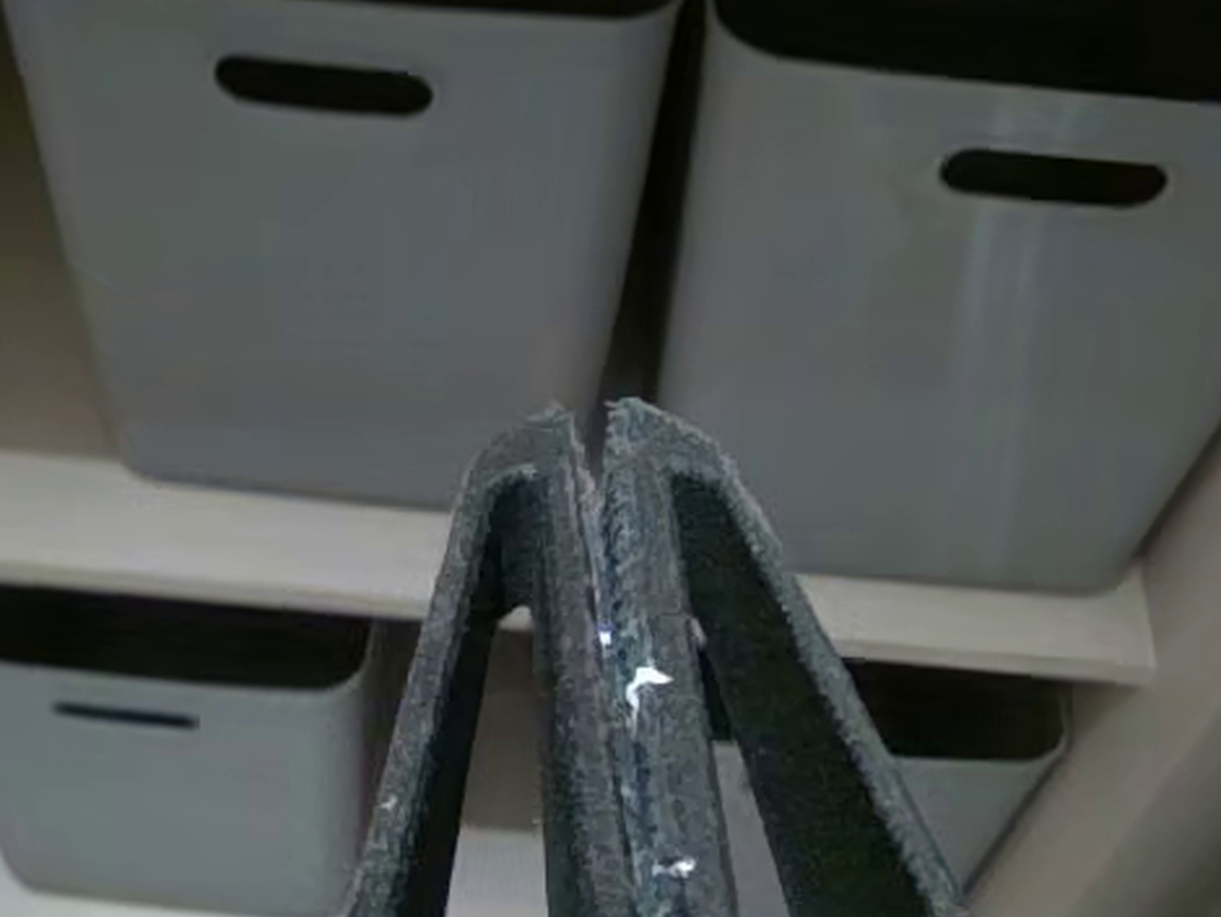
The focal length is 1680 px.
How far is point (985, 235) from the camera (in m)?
0.65
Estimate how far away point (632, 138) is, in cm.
65.9
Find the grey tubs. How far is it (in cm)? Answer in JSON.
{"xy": [346, 201], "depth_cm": 69.0}
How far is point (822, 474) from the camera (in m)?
0.78
